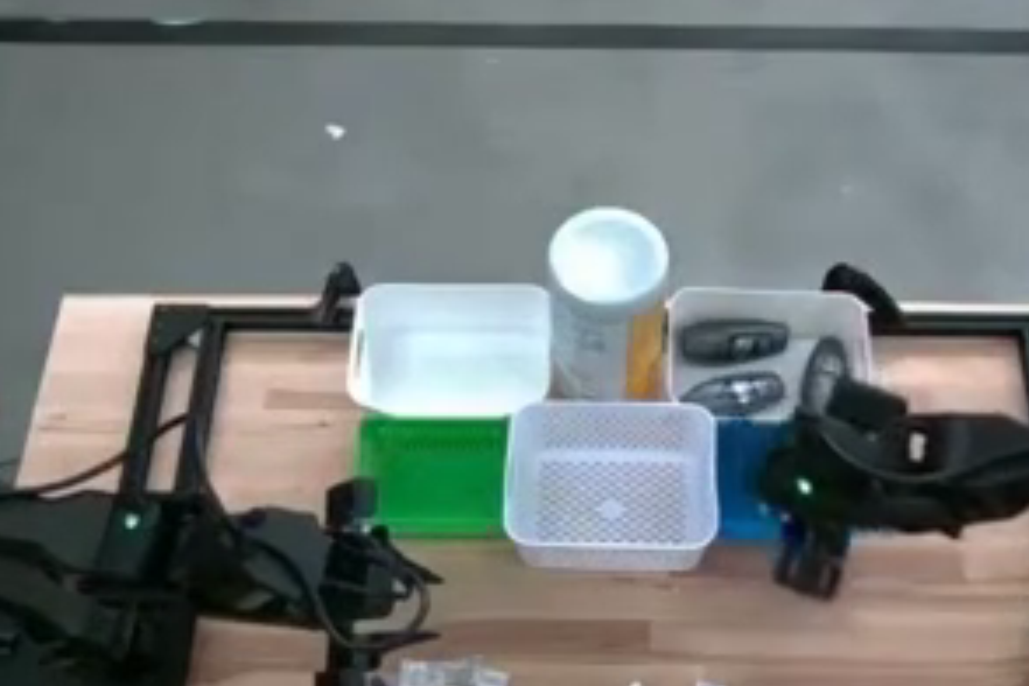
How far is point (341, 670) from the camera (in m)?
0.828
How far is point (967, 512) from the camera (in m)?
0.774
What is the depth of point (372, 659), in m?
0.851
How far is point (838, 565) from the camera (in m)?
0.938
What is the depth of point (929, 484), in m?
0.777
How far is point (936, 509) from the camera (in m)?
0.783
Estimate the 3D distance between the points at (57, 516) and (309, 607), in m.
0.179
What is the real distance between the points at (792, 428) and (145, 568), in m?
0.470
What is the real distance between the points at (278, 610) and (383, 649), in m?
0.088
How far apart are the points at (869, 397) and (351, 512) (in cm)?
43.8
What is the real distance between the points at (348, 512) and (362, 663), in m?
0.115
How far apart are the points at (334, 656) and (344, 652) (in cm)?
0.8
